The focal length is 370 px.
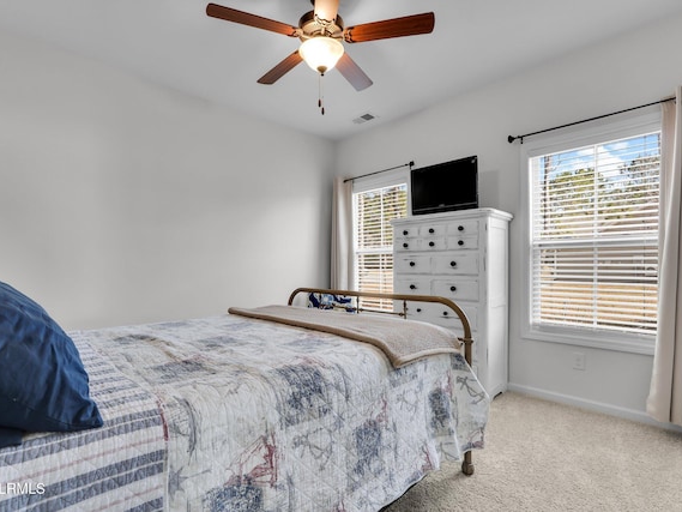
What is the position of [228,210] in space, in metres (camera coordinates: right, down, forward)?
(-1.15, -0.46, 3.77)

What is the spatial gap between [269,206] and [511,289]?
2561mm

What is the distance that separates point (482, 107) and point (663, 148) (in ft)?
4.62

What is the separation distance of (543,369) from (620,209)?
1.35 m

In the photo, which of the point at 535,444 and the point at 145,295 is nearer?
the point at 535,444

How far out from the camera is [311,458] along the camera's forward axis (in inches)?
47.5

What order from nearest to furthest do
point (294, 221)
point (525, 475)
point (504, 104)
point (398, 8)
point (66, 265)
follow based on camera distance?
point (525, 475)
point (398, 8)
point (66, 265)
point (504, 104)
point (294, 221)

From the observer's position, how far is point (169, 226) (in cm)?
336

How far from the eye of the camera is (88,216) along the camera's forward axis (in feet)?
9.52

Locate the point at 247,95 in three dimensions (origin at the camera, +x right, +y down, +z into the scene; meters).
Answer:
(-0.89, -1.52, 3.51)

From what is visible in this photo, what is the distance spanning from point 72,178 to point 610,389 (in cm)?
432

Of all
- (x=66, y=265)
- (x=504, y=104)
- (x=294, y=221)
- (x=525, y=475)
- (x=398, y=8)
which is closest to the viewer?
(x=525, y=475)

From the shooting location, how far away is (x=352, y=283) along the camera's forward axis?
4567 mm

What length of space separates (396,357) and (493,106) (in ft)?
9.11

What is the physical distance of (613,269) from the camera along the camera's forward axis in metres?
2.77

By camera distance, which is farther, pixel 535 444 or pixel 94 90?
pixel 94 90

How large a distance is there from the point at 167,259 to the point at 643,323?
3.75 meters

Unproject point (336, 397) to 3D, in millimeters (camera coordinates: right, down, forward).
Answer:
(-18, 494, 1303)

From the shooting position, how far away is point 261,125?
4.05m

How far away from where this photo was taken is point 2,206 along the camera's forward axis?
254 cm

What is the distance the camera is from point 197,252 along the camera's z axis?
3530 mm

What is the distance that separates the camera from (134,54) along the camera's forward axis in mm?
2843

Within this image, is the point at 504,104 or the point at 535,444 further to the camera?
the point at 504,104
